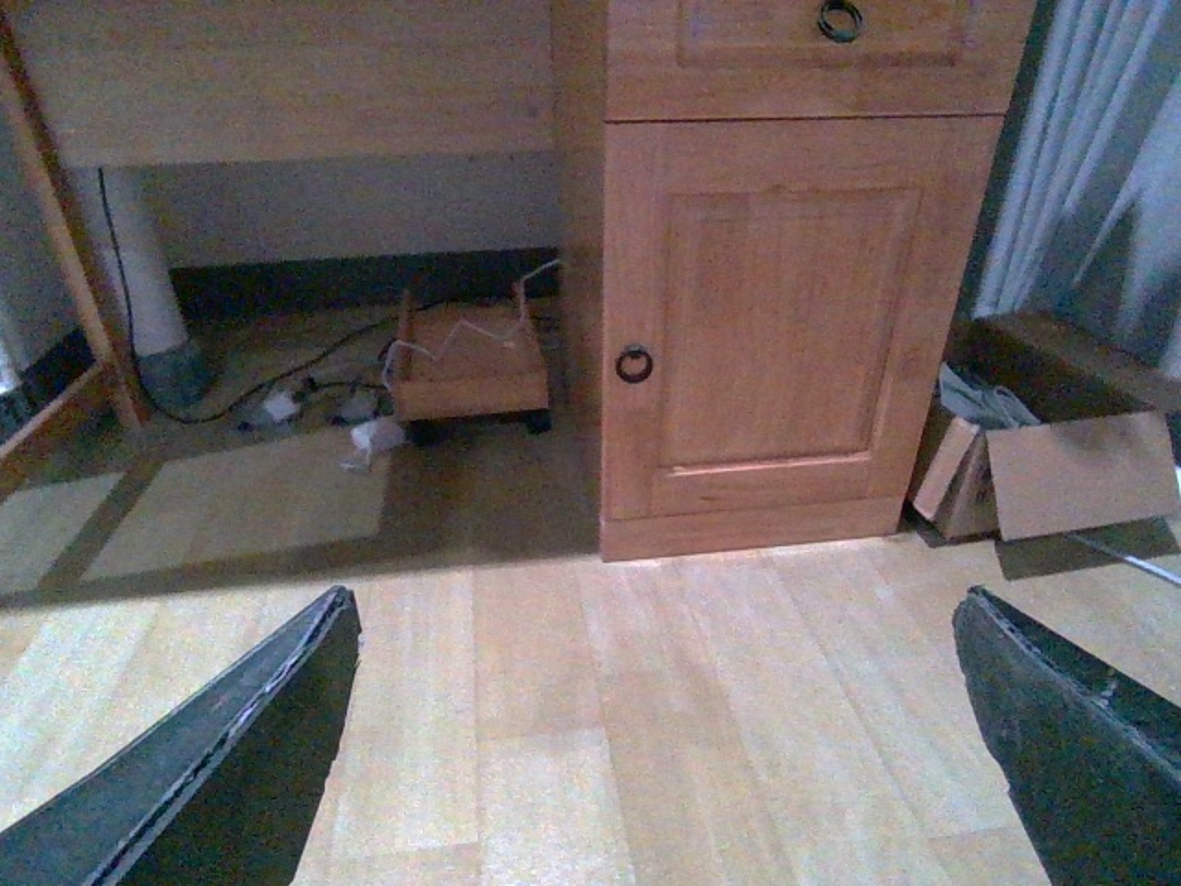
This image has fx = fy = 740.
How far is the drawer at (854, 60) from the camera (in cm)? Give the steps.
Actual size ≈ 41.5 cm
Edges: (608, 60), (1019, 60)
Size in pixels = 1019 - 608 = 411 px
Depth = focal length * actual size / size in pixels = 740 * 41.5 / 411 = 74.7 cm
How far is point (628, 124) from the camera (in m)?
0.704
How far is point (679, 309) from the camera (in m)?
0.806
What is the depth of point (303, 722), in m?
0.084
